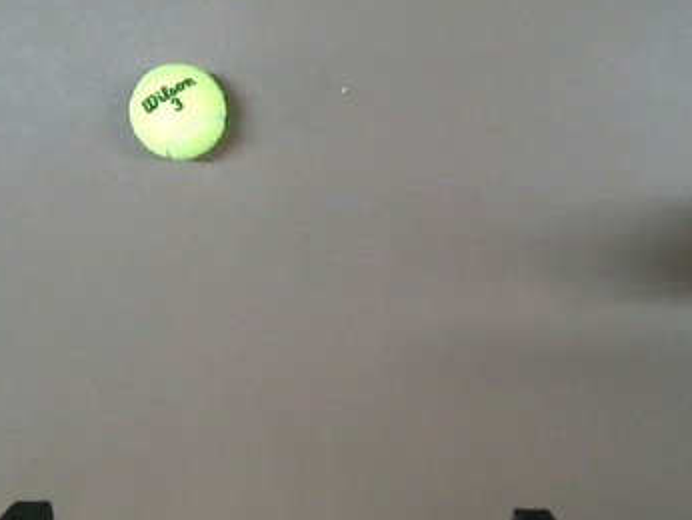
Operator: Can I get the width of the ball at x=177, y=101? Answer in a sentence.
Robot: A gripper closing on the ball at x=177, y=101 needs an opening of about 0.068 m.
